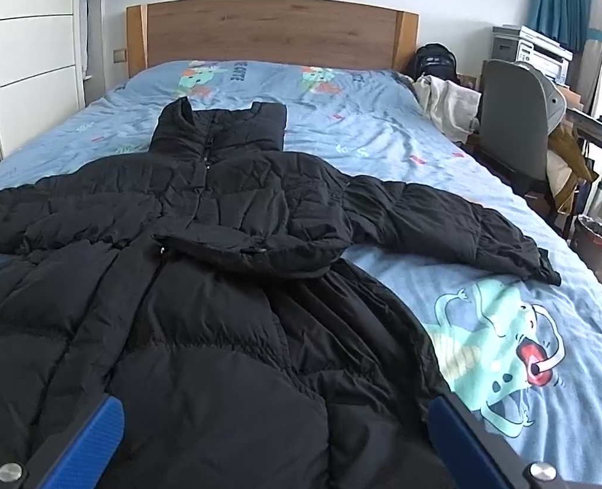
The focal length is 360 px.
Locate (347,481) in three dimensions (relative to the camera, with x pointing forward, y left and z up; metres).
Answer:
(0.188, -0.031, -0.144)

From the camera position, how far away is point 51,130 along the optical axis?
102.7 centimetres

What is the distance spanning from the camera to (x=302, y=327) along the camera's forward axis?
0.306m

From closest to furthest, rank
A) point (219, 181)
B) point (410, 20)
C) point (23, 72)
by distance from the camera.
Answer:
1. point (219, 181)
2. point (23, 72)
3. point (410, 20)

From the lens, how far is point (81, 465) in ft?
0.224

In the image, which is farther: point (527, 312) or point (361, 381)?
point (527, 312)

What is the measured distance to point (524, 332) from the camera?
0.376 meters

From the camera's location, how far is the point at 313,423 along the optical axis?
0.235 m

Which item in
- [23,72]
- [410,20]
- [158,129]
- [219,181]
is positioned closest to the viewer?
[219,181]

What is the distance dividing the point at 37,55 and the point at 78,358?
1.683 metres

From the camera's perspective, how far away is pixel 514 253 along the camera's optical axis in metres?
0.444

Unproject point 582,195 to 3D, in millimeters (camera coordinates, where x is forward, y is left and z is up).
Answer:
(1429, -1432, 300)

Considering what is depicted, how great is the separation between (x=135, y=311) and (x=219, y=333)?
83 mm

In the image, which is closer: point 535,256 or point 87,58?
point 535,256

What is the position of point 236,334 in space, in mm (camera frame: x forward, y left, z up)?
(278, 51, -71)

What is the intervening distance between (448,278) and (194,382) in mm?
345

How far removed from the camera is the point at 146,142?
32.84 inches

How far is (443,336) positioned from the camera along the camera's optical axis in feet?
1.175

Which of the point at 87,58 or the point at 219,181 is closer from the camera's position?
the point at 219,181

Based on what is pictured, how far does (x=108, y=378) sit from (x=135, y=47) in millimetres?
2035

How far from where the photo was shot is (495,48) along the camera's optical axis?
1.668 metres

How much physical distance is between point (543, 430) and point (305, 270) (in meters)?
0.297

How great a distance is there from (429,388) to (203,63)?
1784 millimetres
